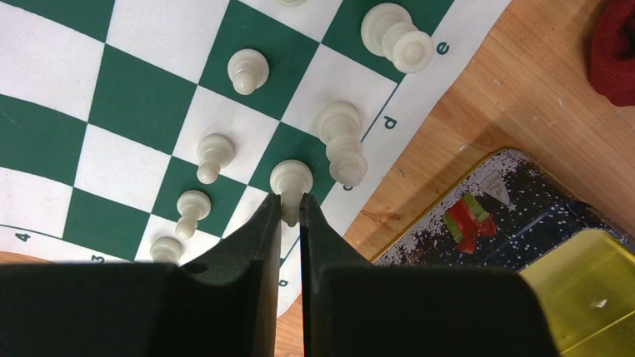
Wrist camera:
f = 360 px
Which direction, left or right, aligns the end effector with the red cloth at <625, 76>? Right
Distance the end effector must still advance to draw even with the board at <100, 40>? 3.8 centimeters
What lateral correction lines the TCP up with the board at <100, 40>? Left by 7.2 centimeters
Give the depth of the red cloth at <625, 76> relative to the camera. 12.5 centimeters
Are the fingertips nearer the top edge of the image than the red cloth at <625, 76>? No
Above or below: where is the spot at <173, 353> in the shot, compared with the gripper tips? Below
